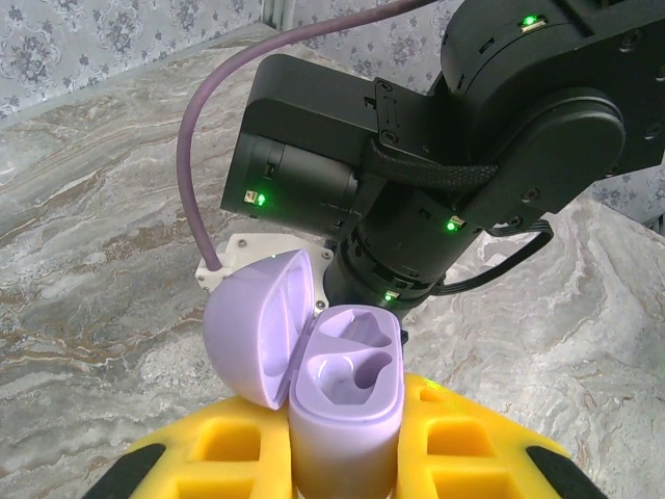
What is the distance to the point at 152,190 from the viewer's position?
0.41 metres

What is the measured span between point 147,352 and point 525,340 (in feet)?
1.12

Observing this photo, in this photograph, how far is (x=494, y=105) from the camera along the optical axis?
0.13 m

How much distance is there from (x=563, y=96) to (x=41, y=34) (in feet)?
1.74

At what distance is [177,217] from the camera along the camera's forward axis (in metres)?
0.39

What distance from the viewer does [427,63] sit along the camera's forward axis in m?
0.67

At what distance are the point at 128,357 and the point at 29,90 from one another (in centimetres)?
35.3

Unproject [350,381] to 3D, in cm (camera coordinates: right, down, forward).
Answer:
(0.2, 2.5, 7.7)

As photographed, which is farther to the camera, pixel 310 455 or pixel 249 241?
pixel 249 241

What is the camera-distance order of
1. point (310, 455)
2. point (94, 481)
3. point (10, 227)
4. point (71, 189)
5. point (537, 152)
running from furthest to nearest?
point (71, 189), point (10, 227), point (94, 481), point (537, 152), point (310, 455)

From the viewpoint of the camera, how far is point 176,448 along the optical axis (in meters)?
0.06

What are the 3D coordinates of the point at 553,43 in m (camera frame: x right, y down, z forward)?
(0.065, -0.062, 0.121)

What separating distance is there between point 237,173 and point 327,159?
0.04 m

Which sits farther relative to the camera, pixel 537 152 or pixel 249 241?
pixel 249 241

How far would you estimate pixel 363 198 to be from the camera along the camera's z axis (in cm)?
17.3

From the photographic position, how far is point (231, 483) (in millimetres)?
56

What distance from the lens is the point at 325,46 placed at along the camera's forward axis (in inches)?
29.15

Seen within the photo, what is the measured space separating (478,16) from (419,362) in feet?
0.91

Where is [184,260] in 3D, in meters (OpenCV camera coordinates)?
(-0.137, 0.009, 0.364)

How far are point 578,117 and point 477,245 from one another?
1.174 feet

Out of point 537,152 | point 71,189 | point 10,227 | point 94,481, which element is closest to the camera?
point 537,152

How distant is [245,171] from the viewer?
0.16 m

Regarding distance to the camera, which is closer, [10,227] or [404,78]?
[10,227]
